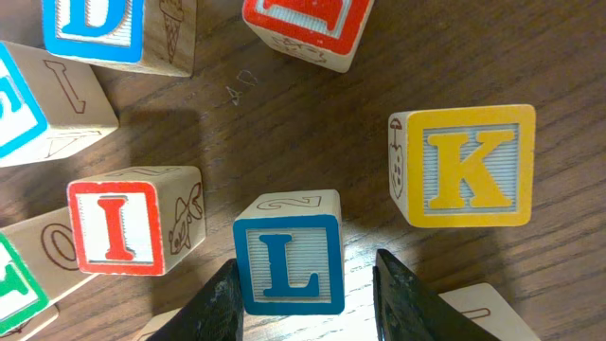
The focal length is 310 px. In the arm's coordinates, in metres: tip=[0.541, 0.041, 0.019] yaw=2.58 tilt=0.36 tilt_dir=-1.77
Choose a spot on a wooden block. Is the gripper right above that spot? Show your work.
Wooden block: at (461, 150)
Spot straight below the gripper: (299, 281)
Error right in the picture ~ 0.041 m
Error up in the picture ~ 0.041 m
Picture right, in the arm's axes = (cos(yaw), sin(yaw)) = (cos(2.58), sin(2.58)) = (-0.846, 0.533)
Picture up, in the arm's axes = (-sin(yaw), cos(yaw)) = (-0.533, -0.846)
Move = error right * picture right + error up * picture up = 0.041 * (-0.846, 0.533) + 0.041 * (-0.533, -0.846) = (-0.057, -0.013) m
Goal = tip + move = (0.541, 0.041) + (-0.057, -0.013) = (0.484, 0.028) m
Distance to move = sqrt((-0.057)**2 + (-0.013)**2) = 0.058 m
Lined up (within 0.02 m)? 0.058 >= 0.02, so no
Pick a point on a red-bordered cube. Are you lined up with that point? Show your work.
Red-bordered cube: at (310, 28)
Spot straight below the gripper: (299, 281)
Error right in the picture ~ 0.005 m
Error up in the picture ~ 0.071 m
Picture right, in the arm's axes = (cos(yaw), sin(yaw)) = (cos(2.58), sin(2.58)) = (-0.846, 0.533)
Picture up, in the arm's axes = (-sin(yaw), cos(yaw)) = (-0.533, -0.846)
Move = error right * picture right + error up * picture up = 0.005 * (-0.846, 0.533) + 0.071 * (-0.533, -0.846) = (-0.042, -0.057) m
Goal = tip + move = (0.541, 0.041) + (-0.042, -0.057) = (0.499, -0.016) m
Distance to move = sqrt((-0.042)**2 + (-0.057)**2) = 0.071 m
Lined up (within 0.02 m)? 0.071 >= 0.02, so no
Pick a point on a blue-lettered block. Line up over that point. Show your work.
Blue-lettered block: at (287, 227)
Spot straight below the gripper: (299, 281)
Error right in the picture ~ -0.002 m
Error up in the picture ~ 0.020 m
Picture right, in the arm's axes = (cos(yaw), sin(yaw)) = (cos(2.58), sin(2.58)) = (-0.846, 0.533)
Picture up, in the arm's axes = (-sin(yaw), cos(yaw)) = (-0.533, -0.846)
Move = error right * picture right + error up * picture up = -0.002 * (-0.846, 0.533) + 0.020 * (-0.533, -0.846) = (-0.009, -0.018) m
Goal = tip + move = (0.541, 0.041) + (-0.009, -0.018) = (0.532, 0.023) m
Distance to move = sqrt((-0.009)**2 + (-0.018)**2) = 0.02012 m
Already lined up (within 0.02 m)? 0.02012 >= 0.02, so no
